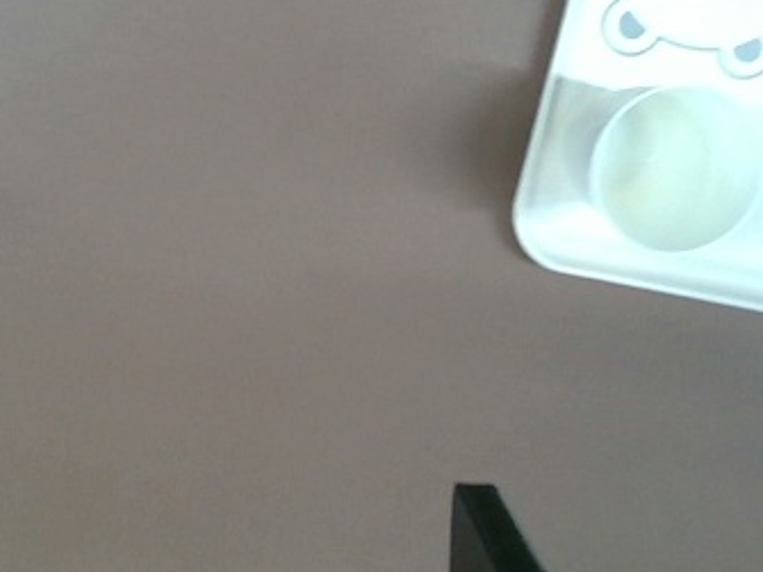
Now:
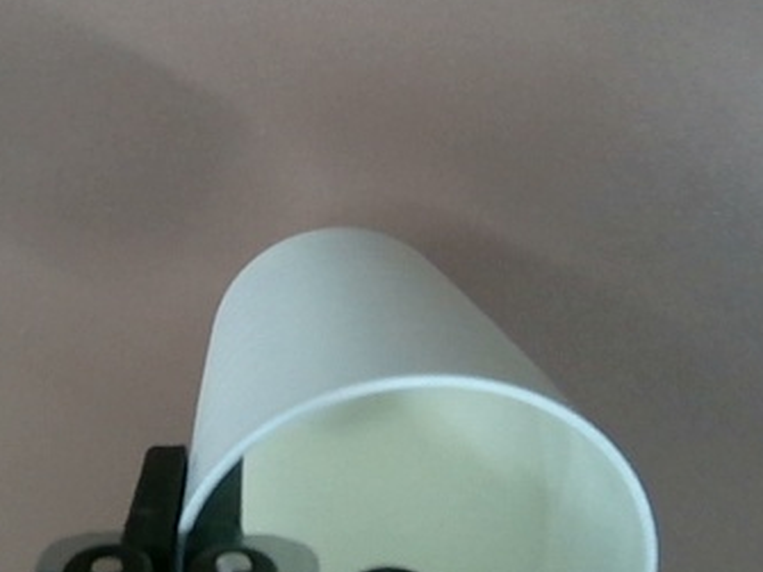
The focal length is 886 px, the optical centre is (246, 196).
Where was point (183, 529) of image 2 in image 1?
on the gripper
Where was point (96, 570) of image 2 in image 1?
on the gripper
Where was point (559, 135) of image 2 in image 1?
out of view
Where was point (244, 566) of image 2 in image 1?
on the gripper
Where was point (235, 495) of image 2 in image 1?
on the gripper
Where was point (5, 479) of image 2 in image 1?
out of view
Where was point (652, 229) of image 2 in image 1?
out of view
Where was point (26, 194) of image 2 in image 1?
out of view
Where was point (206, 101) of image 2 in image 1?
out of view
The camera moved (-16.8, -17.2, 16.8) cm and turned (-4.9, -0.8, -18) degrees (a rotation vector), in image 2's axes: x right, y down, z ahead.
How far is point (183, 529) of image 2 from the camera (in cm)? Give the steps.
Match in image 1: it moves with the camera, so can't triangulate
Depth by eye: about 13.3 cm
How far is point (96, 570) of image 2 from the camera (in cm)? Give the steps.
Match in image 1: it moves with the camera, so can't triangulate
Depth by eye: about 11.8 cm
